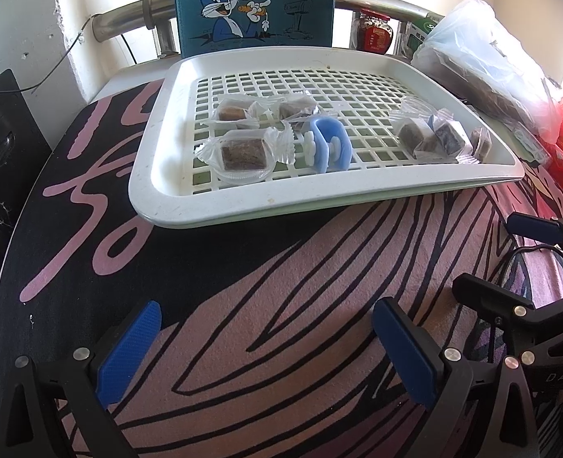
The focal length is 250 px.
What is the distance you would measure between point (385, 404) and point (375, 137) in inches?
7.05

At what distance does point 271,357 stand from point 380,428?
0.063 m

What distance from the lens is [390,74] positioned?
284 millimetres

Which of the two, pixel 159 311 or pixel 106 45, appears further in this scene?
pixel 106 45

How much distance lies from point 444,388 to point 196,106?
25.0cm

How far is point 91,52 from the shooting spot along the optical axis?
26.4 cm

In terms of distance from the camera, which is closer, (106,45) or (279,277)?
(279,277)

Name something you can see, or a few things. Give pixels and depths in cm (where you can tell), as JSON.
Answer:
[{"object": "patterned worktop", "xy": [264, 281], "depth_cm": 12.2}, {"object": "white slotted tray", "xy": [165, 182]}, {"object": "blue clip", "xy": [329, 143], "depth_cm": 14.3}]

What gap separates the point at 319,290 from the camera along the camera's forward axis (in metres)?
0.120

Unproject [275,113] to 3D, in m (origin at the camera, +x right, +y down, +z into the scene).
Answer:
(-0.003, -0.083, 0.169)

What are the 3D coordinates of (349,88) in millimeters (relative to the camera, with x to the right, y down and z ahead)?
(77, -153, 239)

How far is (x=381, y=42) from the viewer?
0.382m

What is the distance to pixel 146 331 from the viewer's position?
0.290ft

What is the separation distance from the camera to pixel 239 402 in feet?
0.286

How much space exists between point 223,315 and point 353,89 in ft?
0.833

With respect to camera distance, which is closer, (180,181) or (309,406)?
(309,406)

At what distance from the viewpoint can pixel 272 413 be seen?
0.279 ft

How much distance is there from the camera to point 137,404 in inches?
3.12
